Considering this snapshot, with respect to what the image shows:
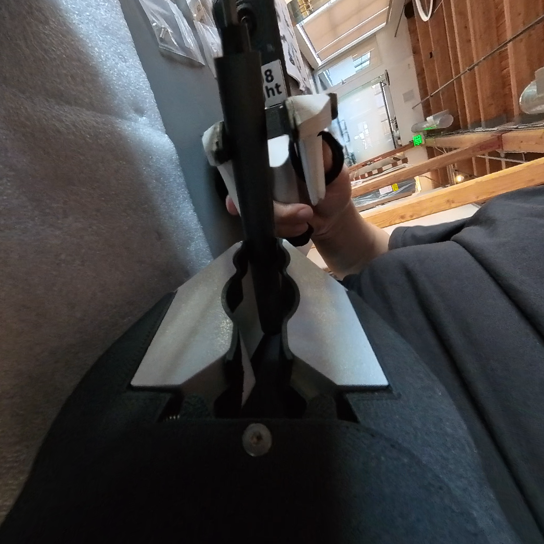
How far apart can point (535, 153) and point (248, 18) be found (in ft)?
15.948

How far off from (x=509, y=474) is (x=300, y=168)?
0.225 metres

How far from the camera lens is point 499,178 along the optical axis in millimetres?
2204

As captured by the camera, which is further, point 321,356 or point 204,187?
point 204,187

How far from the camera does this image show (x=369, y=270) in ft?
0.887

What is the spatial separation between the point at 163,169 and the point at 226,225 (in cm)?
6.2

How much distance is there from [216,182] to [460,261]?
23.6cm

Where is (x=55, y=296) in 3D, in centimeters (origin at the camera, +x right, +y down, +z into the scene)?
(-7.4, 0.8, 8.3)

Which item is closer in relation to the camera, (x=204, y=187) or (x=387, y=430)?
(x=387, y=430)

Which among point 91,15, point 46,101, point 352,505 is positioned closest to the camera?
point 352,505

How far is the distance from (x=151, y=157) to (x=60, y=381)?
0.112 meters

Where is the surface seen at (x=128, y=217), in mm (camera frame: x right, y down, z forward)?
(-67, -26, 113)

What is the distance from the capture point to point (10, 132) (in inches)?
3.16

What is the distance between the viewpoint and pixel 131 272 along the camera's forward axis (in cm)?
11.0

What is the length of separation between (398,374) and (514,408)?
0.532 feet

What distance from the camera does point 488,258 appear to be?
0.233m

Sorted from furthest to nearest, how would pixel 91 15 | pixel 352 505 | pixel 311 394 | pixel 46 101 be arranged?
pixel 91 15 → pixel 46 101 → pixel 311 394 → pixel 352 505

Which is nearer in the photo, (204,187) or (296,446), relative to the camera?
(296,446)

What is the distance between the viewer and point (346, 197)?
0.769 ft

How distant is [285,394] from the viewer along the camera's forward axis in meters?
0.174

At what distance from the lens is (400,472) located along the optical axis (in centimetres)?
4.7

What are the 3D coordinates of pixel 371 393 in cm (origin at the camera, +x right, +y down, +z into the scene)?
(2.5, 3.0, 6.4)

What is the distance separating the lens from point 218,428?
5.2 cm
